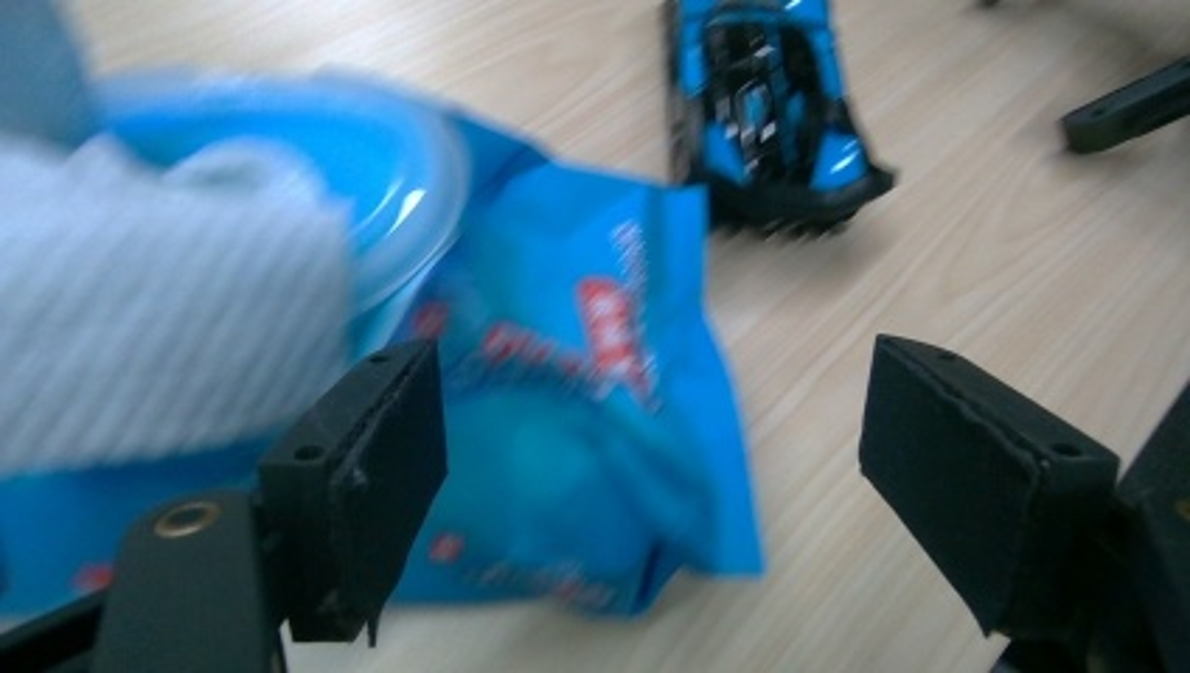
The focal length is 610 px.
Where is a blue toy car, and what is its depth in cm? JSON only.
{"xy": [770, 147], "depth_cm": 20.3}
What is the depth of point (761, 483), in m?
0.18
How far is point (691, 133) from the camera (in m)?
0.21
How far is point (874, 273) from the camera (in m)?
0.22
